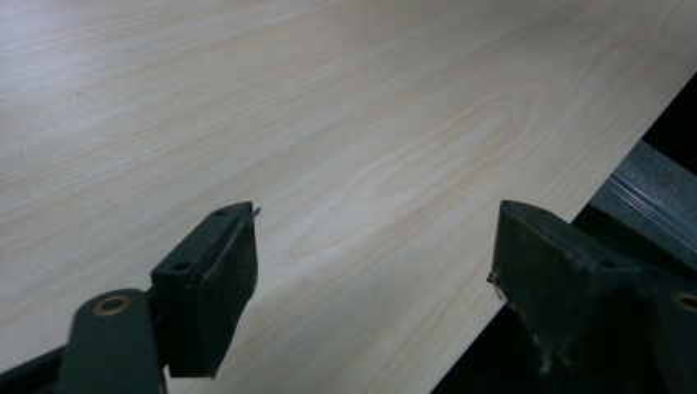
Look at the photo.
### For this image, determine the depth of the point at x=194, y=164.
The depth is 14.4 centimeters.

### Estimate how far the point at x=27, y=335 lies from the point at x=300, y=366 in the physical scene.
Best guess: 7.8 centimeters.

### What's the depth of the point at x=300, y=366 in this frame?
About 11.1 centimeters.

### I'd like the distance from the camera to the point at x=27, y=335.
Estimated at 10.1 centimeters.

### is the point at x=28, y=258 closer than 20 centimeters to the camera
yep

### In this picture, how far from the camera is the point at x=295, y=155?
I'd estimate 15.7 centimeters.

